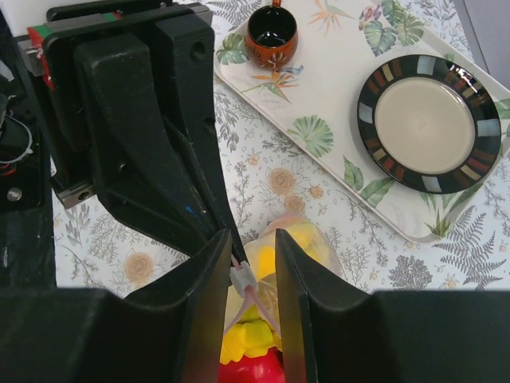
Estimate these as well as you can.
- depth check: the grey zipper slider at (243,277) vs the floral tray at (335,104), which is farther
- the floral tray
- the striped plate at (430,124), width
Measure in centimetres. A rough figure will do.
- 22 centimetres
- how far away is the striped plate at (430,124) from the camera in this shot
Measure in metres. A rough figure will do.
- 0.48 metres
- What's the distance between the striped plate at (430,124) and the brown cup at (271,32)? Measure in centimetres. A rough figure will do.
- 28 centimetres
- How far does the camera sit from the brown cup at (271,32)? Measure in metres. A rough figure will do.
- 0.48 metres
